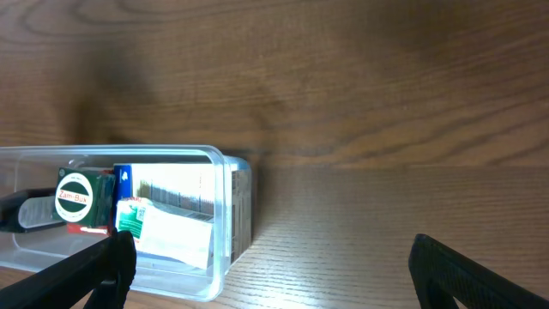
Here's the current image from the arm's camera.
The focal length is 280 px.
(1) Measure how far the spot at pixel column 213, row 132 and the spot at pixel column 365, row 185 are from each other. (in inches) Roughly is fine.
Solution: 7 in.
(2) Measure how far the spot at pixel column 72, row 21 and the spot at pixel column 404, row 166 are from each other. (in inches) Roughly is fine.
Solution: 20 in.
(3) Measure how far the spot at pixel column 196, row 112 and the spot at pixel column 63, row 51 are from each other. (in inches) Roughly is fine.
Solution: 10 in.
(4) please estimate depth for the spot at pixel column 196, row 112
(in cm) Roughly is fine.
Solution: 35 cm.
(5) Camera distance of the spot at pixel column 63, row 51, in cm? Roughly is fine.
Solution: 42 cm.
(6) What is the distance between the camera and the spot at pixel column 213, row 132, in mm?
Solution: 344 mm.
